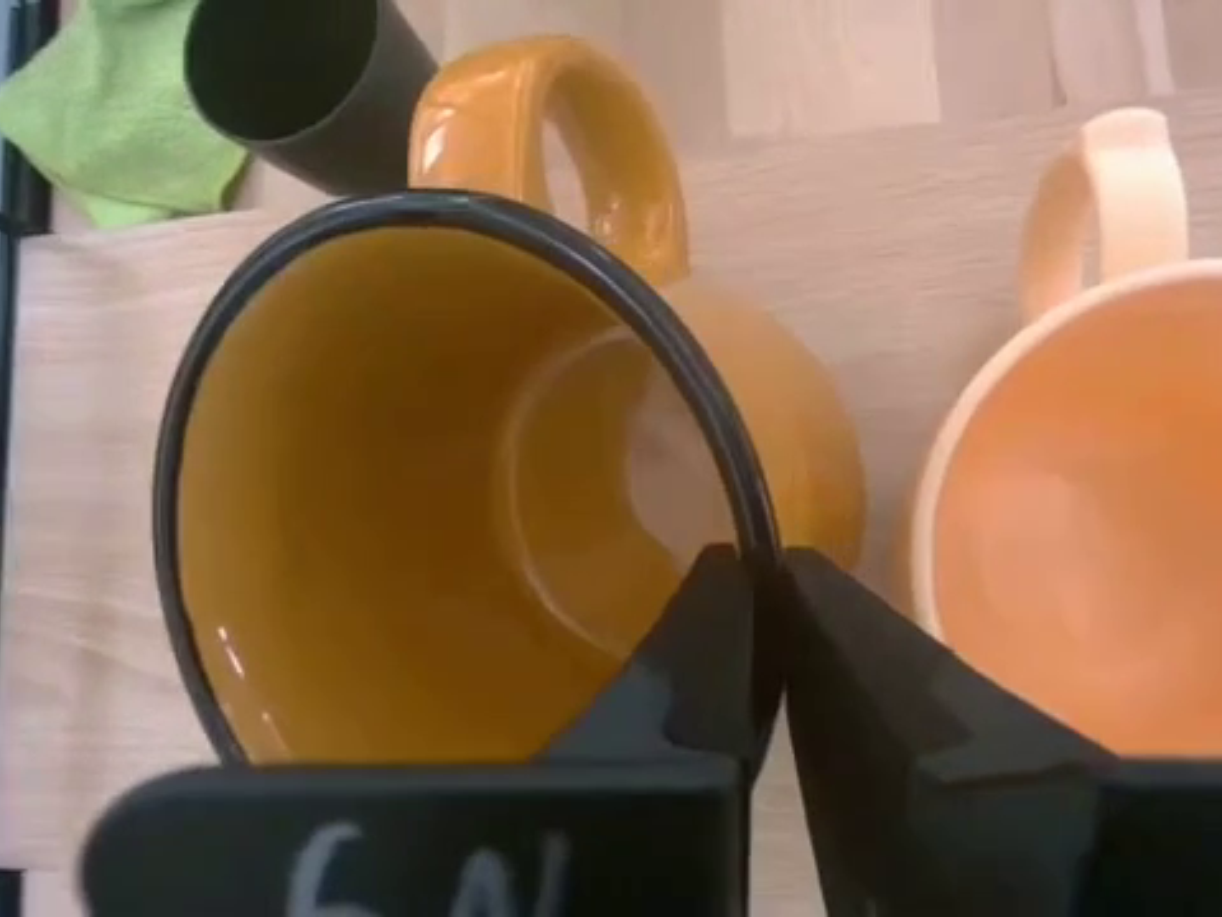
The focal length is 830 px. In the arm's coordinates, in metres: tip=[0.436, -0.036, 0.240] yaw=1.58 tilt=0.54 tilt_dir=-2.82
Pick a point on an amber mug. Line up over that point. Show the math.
Amber mug: pixel (487, 416)
Going straight down, the gripper lands at: (785, 596)
Gap right in the picture ≈ -0.053 m
Gap up in the picture ≈ 0.033 m
Picture right, in the arm's axes = (cos(yaw), sin(yaw)) = (cos(1.58), sin(1.58)) = (-0.009, 1.000)
Picture up, in the arm's axes = (-sin(yaw), cos(yaw)) = (-1.000, -0.009)
Move = gap right * picture right + gap up * picture up = -0.053 * (-0.009, 1.000) + 0.033 * (-1.000, -0.009) = (-0.033, -0.053) m
New position = tip + move = (0.436, -0.036) + (-0.033, -0.053) = (0.403, -0.089) m
Distance to move = sqrt((-0.033)^2 + (-0.053)^2) = 0.062 m
Lined up before moving (within 0.02 m)? 0.062 >= 0.02, so no
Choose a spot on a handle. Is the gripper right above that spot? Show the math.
Handle: pixel (1111, 179)
Going straight down, the gripper lands at: (785, 596)
Gap right in the picture ≈ 0.057 m
Gap up in the picture ≈ 0.065 m
Picture right, in the arm's axes = (cos(yaw), sin(yaw)) = (cos(1.58), sin(1.58)) = (-0.009, 1.000)
Picture up, in the arm's axes = (-sin(yaw), cos(yaw)) = (-1.000, -0.009)
Move = gap right * picture right + gap up * picture up = 0.057 * (-0.009, 1.000) + 0.065 * (-1.000, -0.009) = (-0.066, 0.056) m
New position = tip + move = (0.436, -0.036) + (-0.066, 0.056) = (0.370, 0.020) m
Distance to move = sqrt((-0.066)^2 + 0.056^2) = 0.087 m
Lined up (within 0.02 m)? 0.087 >= 0.02, so no
